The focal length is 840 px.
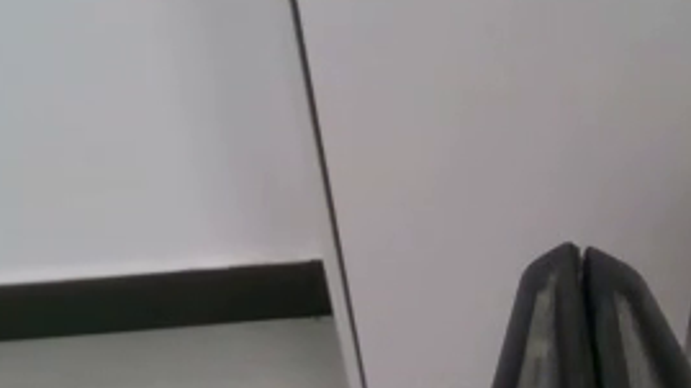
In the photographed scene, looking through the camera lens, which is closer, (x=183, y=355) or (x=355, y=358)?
(x=355, y=358)

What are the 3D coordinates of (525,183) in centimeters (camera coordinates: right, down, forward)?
(13.2, -0.8, 60.8)

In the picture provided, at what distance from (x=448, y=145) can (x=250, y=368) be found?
42.8 cm

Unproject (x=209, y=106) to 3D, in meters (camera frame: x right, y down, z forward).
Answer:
(-0.121, -0.077, 0.831)

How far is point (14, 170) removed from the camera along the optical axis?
879 mm

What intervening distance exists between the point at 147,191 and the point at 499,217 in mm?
403

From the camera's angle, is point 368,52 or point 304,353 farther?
point 304,353

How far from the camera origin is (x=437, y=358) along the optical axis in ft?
2.35

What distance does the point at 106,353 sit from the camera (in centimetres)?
95.7

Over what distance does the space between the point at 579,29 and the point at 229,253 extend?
504 mm

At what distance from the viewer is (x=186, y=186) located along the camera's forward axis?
0.88 metres

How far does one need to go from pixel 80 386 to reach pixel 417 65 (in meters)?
0.57

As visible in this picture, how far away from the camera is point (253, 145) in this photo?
852 mm

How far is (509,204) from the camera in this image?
62.0 centimetres

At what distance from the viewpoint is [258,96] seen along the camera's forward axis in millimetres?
821

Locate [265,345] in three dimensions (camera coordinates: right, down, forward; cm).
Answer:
(-8.5, 16.8, 93.7)

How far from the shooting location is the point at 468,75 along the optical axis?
1.835ft

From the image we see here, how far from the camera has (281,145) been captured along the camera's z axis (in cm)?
84.5

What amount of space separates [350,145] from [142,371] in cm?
45.7

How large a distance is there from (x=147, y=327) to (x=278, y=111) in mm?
317

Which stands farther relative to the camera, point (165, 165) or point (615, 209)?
point (165, 165)
